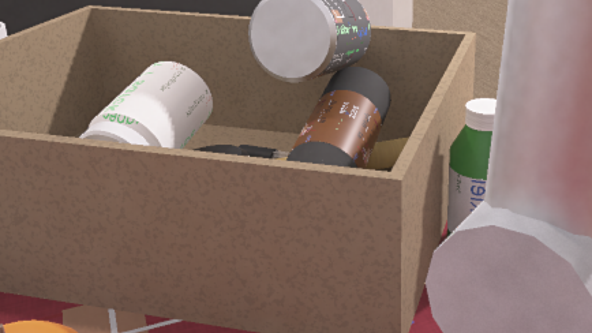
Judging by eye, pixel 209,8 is 116.4 centimetres from the camera.
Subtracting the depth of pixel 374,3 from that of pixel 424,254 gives -196.4 centimetres.
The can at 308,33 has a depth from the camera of 56.5 centimetres.
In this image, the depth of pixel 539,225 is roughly 29.6 centimetres.
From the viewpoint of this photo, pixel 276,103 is 74.0 centimetres away.
